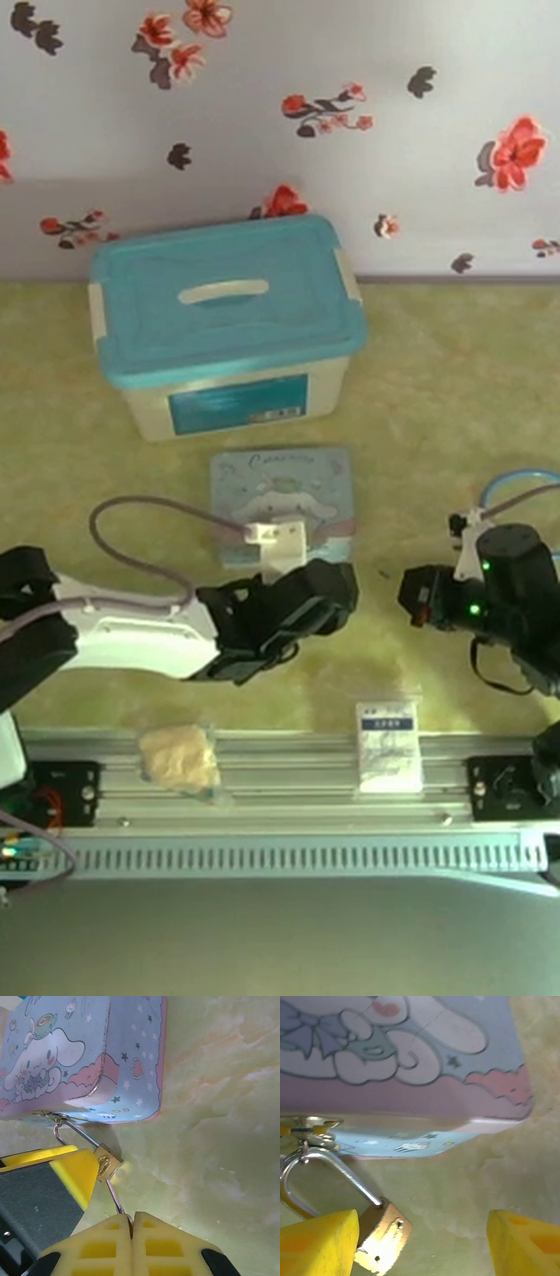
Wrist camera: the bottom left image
**Question:** Check if point <255, 1157> is closer to camera than the padlock at <107, 1163>. True or false?
**Answer:** True.

**Question:** Distance between the padlock at <107, 1163> and point <10, 1238> please
**Answer:** 101 millimeters.

**Question:** Please tell me whether point <241, 1064> or point <9, 1072> is farther from the camera.
**Answer:** Point <9, 1072>.

**Question:** Where along the depth axis is point <10, 1238>, counting from the camera?
**Answer:** 112 millimeters.

**Question:** Work out how far point <241, 1064> is from point <149, 1195>.
**Answer:** 121 millimeters.

